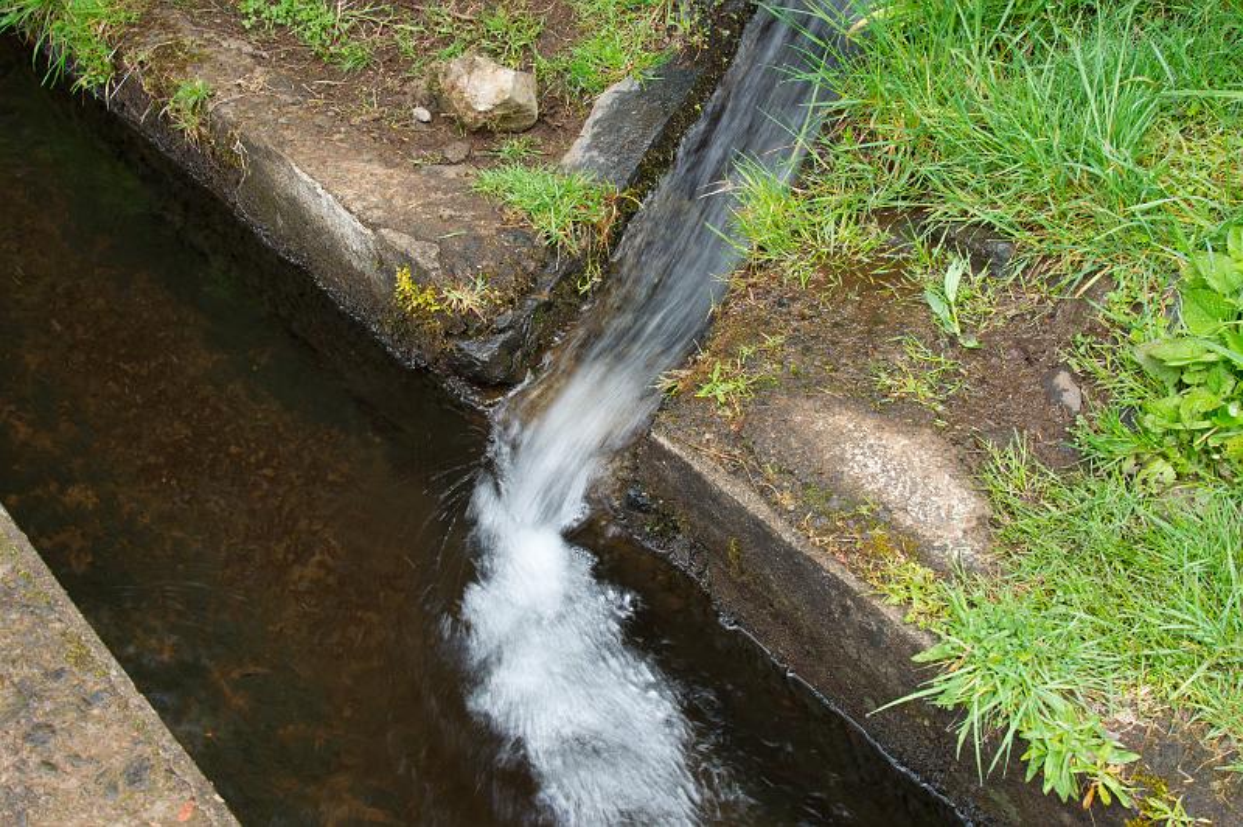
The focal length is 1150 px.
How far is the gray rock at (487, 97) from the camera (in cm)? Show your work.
Edges: (437, 89), (537, 89)
Real size ≈ 35.3 cm
Apparent size = 537 - 437 = 100 px
Depth = focal length × real size / apparent size = 1150 × 35.3 / 100 = 405.9 cm
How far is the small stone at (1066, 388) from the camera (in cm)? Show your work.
Edges: (1053, 372), (1079, 412)
Real size ≈ 12.7 cm
Apparent size = √((1079 - 1053)² + (412 - 372)²) = 48 px
Depth = focal length × real size / apparent size = 1150 × 12.7 / 48 = 304.3 cm
